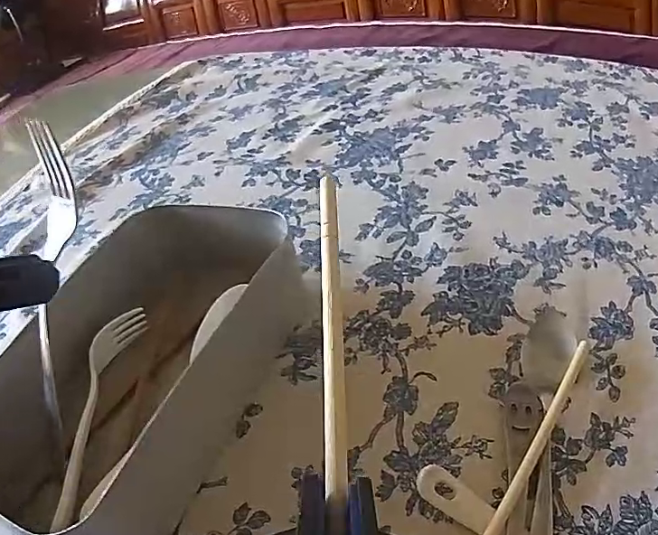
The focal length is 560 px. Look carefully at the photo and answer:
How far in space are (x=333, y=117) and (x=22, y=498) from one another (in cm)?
42.9

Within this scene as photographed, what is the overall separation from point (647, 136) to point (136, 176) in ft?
1.57

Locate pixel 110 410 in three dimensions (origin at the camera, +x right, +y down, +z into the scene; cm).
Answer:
(-12.3, 7.7, 28.8)

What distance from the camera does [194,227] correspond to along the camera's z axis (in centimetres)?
34.5

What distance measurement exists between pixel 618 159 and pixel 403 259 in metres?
0.22

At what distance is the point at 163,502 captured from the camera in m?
0.21

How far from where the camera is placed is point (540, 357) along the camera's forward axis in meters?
0.26

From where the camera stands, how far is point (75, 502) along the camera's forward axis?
24.3cm

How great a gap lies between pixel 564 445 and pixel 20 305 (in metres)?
0.24

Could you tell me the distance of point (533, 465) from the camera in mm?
211

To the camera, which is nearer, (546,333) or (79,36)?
(546,333)

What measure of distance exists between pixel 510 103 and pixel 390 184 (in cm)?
19.3

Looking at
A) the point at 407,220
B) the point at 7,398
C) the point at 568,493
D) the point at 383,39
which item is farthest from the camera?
the point at 383,39

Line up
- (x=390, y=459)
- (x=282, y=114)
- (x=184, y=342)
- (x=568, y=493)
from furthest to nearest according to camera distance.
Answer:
(x=282, y=114) > (x=184, y=342) > (x=390, y=459) > (x=568, y=493)

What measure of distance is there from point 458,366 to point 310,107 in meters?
0.39

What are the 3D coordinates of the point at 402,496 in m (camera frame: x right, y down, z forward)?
(0.031, 0.096, 0.220)

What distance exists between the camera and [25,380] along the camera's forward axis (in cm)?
27.4

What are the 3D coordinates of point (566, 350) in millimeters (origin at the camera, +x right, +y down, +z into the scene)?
(121, 39, 264)

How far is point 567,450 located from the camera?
22.1 cm

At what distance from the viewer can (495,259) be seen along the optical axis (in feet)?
1.08

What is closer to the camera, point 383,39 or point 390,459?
point 390,459

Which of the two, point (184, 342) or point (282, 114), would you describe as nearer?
point (184, 342)

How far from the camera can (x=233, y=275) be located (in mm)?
351
